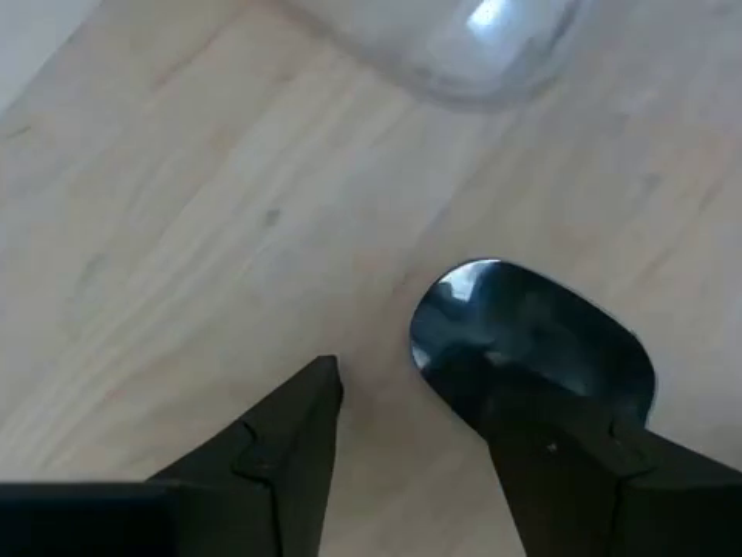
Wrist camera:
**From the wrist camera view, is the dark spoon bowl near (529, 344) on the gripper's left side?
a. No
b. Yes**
a

